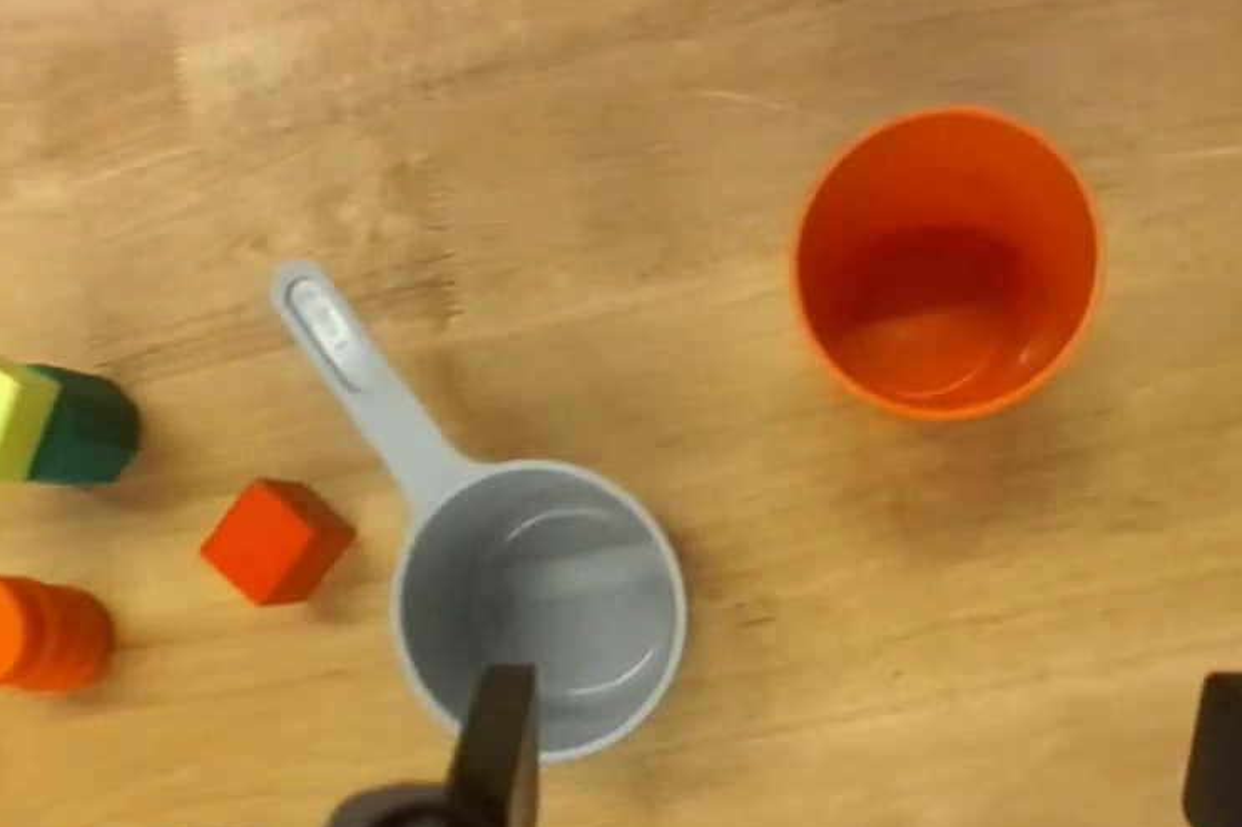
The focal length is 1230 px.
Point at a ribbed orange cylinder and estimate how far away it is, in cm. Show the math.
Pixel: (42, 637)
Edge pixels: (16, 689), (27, 578)
Size in the image = sqrt((27 - 16)^2 + (689 - 578)^2) = 112 px
True size: about 3.7 cm
Distance = focal length * true size / size in the image = 1230 * 3.7 / 112 = 40.6 cm
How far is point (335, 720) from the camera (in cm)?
42.2
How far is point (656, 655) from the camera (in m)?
0.399
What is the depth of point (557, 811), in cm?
41.0
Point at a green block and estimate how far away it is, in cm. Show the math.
Pixel: (92, 430)
Edge pixels: (83, 485), (84, 375)
Size in the image = sqrt((84 - 83)^2 + (485 - 375)^2) = 110 px
True size: about 3.7 cm
Distance = focal length * true size / size in the image = 1230 * 3.7 / 110 = 41.4 cm
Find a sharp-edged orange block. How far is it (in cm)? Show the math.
Pixel: (269, 545)
Edge pixels: (240, 592), (315, 492)
Size in the image = sqrt((315 - 240)^2 + (592 - 492)^2) = 125 px
True size: about 4.0 cm
Distance = focal length * true size / size in the image = 1230 * 4.0 / 125 = 39.4 cm
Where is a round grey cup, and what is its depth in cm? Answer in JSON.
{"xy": [570, 593], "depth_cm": 40.5}
